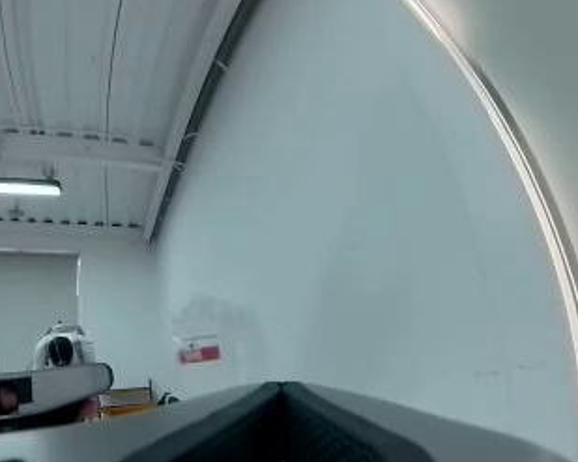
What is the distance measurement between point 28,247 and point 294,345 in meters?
4.47

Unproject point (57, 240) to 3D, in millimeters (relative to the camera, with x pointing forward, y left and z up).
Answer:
(3483, 3442, -115)

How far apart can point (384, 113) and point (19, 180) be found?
3.00 meters

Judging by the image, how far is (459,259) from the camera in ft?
1.46

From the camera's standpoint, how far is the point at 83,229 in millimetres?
3741

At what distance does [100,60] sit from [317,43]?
1.70 m

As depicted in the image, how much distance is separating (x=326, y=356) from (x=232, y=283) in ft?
2.31

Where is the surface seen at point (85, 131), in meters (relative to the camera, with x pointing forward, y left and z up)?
(2.164, 1.844, 0.918)

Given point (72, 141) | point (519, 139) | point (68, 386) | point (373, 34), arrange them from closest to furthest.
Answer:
point (68, 386)
point (519, 139)
point (373, 34)
point (72, 141)

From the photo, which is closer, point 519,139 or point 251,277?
point 519,139

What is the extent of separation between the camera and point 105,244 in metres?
3.89

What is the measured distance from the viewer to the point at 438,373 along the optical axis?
17.50 inches

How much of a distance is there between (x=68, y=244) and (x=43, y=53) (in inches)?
120.74

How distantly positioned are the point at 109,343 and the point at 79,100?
320.7 centimetres

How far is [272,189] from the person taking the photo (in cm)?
104.7

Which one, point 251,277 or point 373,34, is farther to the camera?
point 251,277

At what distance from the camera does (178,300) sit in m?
2.42

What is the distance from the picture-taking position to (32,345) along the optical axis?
2.89m

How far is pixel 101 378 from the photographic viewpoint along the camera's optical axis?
0.590ft

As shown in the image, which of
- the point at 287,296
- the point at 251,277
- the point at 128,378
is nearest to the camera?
the point at 287,296

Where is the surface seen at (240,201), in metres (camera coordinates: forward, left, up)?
(1.313, 0.228, 0.141)

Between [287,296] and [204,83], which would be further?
[204,83]

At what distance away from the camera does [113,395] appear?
301.8cm
